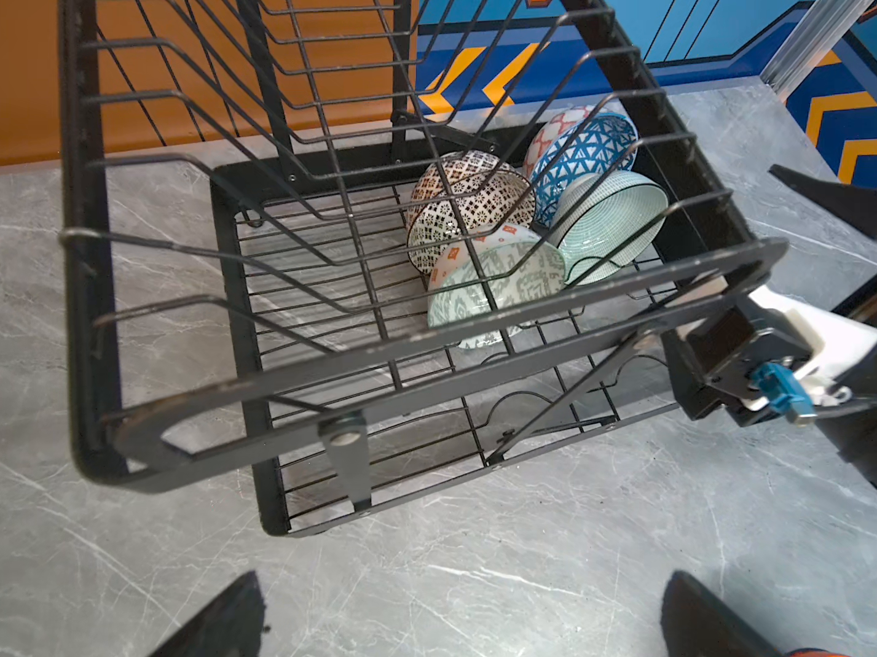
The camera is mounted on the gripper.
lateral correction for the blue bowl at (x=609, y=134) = Right
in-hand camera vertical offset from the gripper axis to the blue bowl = Up: 9.2 centimeters
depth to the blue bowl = 36.6 centimeters
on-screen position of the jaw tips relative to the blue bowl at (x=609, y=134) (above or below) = Below
